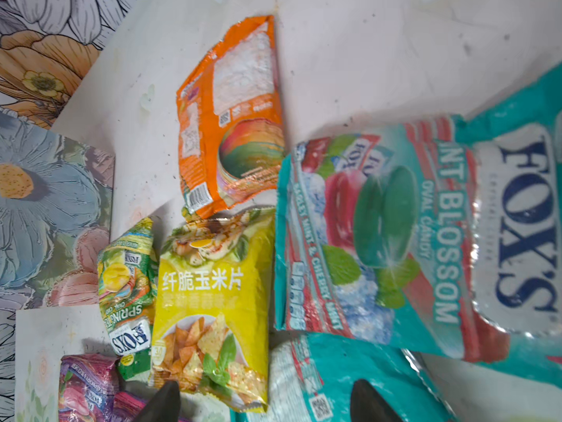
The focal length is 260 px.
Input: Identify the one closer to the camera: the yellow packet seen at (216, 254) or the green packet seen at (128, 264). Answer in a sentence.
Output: That would be the yellow packet.
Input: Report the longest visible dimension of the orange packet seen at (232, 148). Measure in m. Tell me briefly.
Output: Probably 0.156 m.
